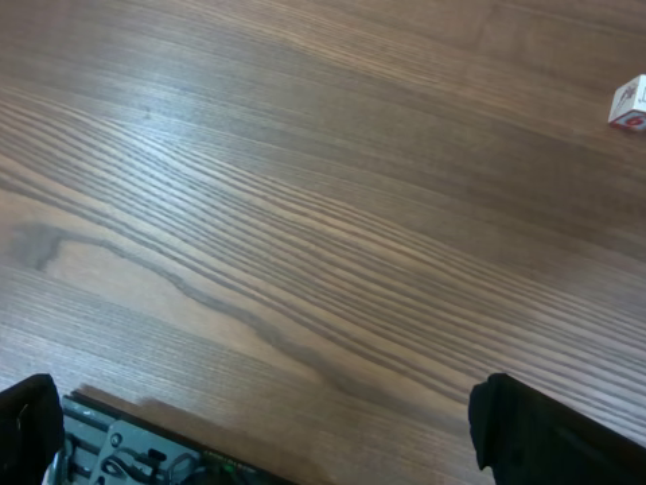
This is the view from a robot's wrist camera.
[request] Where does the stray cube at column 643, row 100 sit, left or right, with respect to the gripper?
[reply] right
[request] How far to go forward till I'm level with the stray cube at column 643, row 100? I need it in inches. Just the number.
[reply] 11.4
